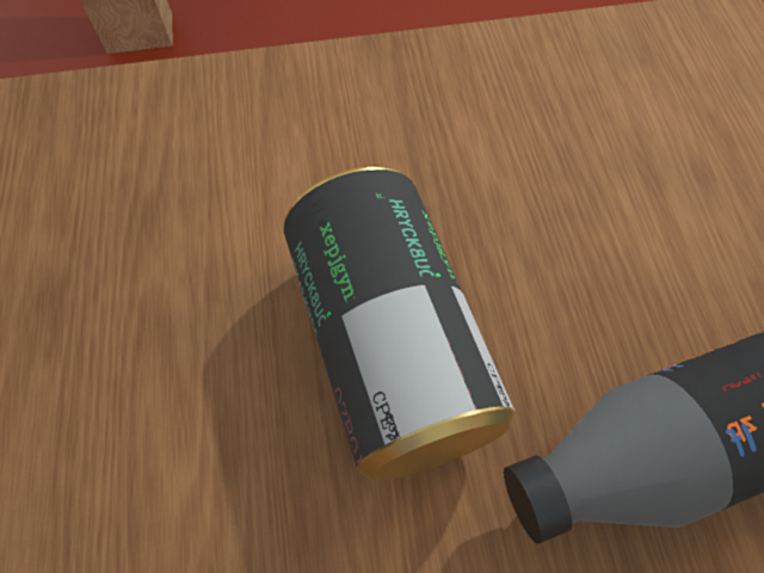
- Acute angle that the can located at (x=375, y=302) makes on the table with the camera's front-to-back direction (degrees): 18°
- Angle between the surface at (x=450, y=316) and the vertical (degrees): 56°
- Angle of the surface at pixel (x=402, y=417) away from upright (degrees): 67°
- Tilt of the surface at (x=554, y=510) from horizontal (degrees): 26°
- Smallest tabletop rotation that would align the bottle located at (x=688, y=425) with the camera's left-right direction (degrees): 20°
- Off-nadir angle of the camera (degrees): 27°
